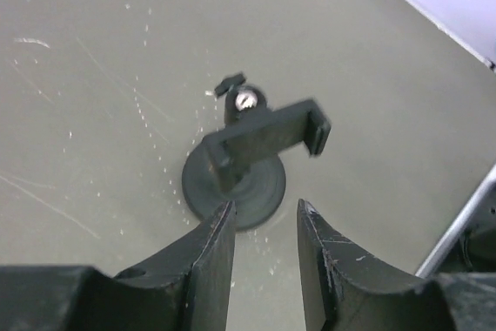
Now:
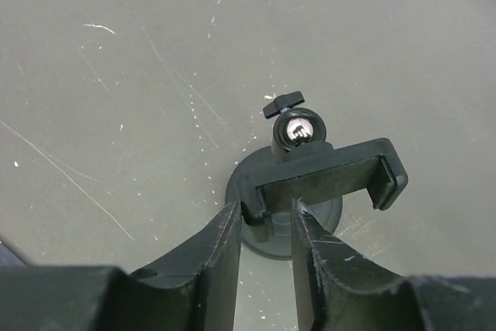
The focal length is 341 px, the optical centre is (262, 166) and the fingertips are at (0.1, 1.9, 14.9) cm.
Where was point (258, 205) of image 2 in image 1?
[221, 157]
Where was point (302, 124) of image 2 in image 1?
[248, 95]
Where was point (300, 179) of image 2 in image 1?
[253, 134]
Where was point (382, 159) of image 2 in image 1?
[309, 115]
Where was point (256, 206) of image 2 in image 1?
[219, 158]
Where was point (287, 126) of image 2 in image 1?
[236, 99]
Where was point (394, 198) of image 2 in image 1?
[323, 143]
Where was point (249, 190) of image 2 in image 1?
[214, 146]
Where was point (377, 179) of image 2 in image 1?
[309, 131]
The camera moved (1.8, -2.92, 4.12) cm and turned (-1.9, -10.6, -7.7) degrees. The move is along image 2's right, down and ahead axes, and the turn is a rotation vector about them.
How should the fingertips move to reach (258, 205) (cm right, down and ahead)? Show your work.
In image 1: (221, 157)
Lens distortion: small
Without the rotation = (221, 157) rotated by (1.9, 10.6, 7.7) degrees = (286, 145)
Shift in y = 145 - 205 = -60 px
Pixels from centre = 145 - 166 = -21 px
Depth = (focal length * move down - pixels from centre * move ahead) / shift = (341 * (-2.92) - (-21) * 4.12) / (-60) = (-995.72 - (-86.52)) / (-60) = -909.2 / (-60) = 15.2 cm
Right of the camera = (x - centre x) * depth / focal length = (258 - 262) * 15.2 / 341 = -0.2 cm
Down from the camera = (y - centre y) * depth / focal length = (205 - 166) * 15.2 / 341 = 1.7 cm
From the fingertips = (right, down, depth) - fingertips = (-0.2, 1.7, 15.2) - (0.1, 1.9, 14.9) = (-0.3, -0.2, 0.3) cm
Between the fingers? yes
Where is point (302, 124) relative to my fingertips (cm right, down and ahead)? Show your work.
In image 1: (248, 95)
Lens distortion: small
Without the rotation = (248, 95) rotated by (1.9, 10.6, 7.7) degrees = (322, 85)
Shift in y = 85 - 124 = -39 px
Pixels from centre = 85 - 166 = -81 px
Depth = (focal length * move down - pixels from centre * move ahead) / shift = (341 * (-2.92) - (-81) * 4.12) / (-39) = (-995.72 - (-333.72)) / (-39) = -662 / (-39) = 17.0 cm
Right of the camera = (x - centre x) * depth / focal length = (302 - 262) * 17.0 / 341 = 2.0 cm
Down from the camera = (y - centre y) * depth / focal length = (124 - 166) * 17.0 / 341 = -2.1 cm
From the fingertips = (right, down, depth) - fingertips = (2.0, -2.1, 17.0) - (0.1, 1.9, 14.9) = (1.9, -4.0, 2.1) cm
Between the fingers? no
